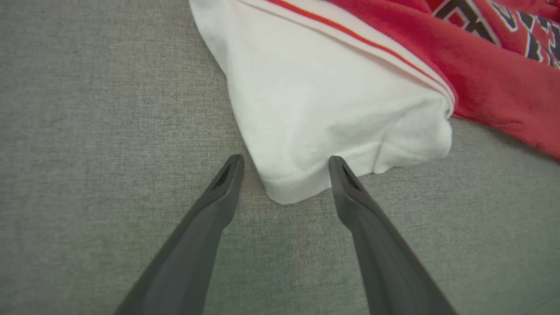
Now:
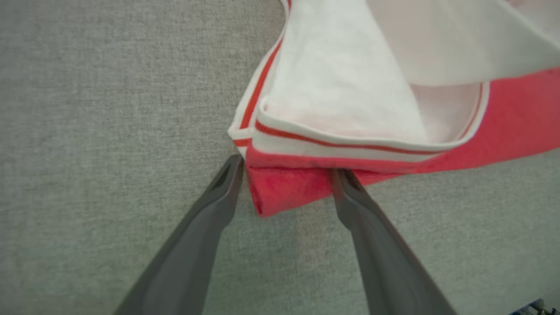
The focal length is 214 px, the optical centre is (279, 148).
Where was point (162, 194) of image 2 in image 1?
[156, 176]
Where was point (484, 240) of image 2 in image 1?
[464, 244]
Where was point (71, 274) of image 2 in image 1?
[65, 244]
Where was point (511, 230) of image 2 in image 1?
[493, 236]
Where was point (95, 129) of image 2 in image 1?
[101, 114]
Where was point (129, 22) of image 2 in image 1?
[140, 25]
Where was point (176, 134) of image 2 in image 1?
[173, 124]
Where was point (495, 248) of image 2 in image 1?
[476, 253]
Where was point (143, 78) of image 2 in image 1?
[148, 73]
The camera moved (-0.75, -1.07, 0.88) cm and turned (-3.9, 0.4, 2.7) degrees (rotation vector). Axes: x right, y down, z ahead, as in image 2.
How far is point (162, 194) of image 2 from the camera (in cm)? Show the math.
Match in image 1: (156, 176)
Lens distortion: small
Without the rotation = (156, 176) rotated by (3.9, -0.4, -2.7) degrees = (156, 167)
Shift in y = 167 − 194 = -27 px
Pixels from centre = 167 − 148 = 19 px
Depth = (focal length × move down − pixels from centre × move ahead) ÷ shift = (214 × (-1.07) − 19 × 0.88) ÷ (-27) = (-228.98 − 16.72) ÷ (-27) = -245.7 ÷ (-27) = 9.1 cm
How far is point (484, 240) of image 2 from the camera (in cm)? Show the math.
Match in image 1: (464, 244)
Lens distortion: too large to triangulate
Depth ≈ 12.4 cm
